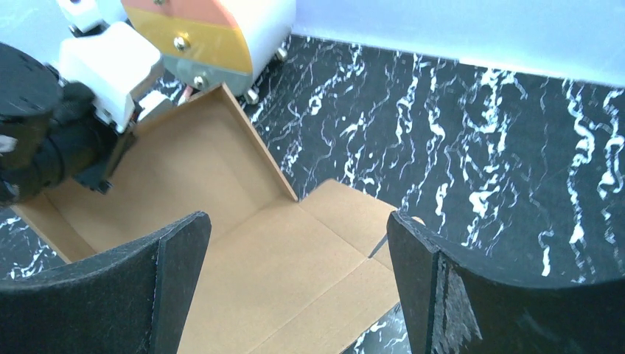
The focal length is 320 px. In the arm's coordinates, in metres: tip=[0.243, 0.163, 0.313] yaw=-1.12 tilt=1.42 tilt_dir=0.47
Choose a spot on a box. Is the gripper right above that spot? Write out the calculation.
Box: at (295, 289)
Where the gripper would land: (334, 316)
Offset right in the image ≈ -0.038 m
Offset up in the image ≈ 0.018 m
Image right, in the arm's axes = (cos(yaw), sin(yaw)) = (cos(-1.12), sin(-1.12)) = (0.436, -0.900)
Image up, in the arm's axes = (-sin(yaw), cos(yaw)) = (0.900, 0.436)
Move = offset right × image right + offset up × image up = -0.038 × (0.436, -0.900) + 0.018 × (0.900, 0.436) = (0.000, 0.042) m
Goal = tip + move = (0.243, 0.163) + (0.000, 0.042) = (0.243, 0.205) m
Distance to move = √(0.000² + 0.042²) = 0.042 m
Lined up (within 0.02 m)? 0.042 ≥ 0.02, so no
